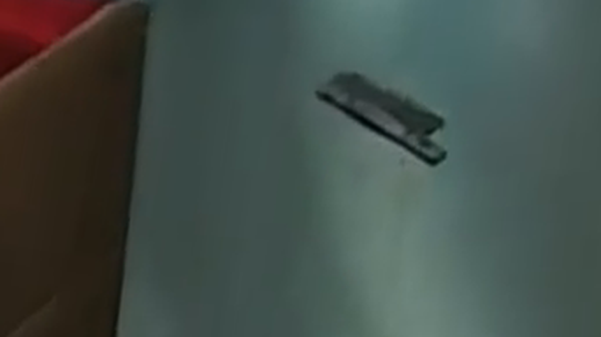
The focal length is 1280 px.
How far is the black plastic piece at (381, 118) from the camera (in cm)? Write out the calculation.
Opposite edges: (327, 80), (447, 153)
Physical size ≈ 4.1 cm
Apparent size = √((447 - 327)² + (153 - 80)²) = 140 px
Distance = focal length × physical size / apparent size = 1280 × 4.1 / 140 = 37.5 cm
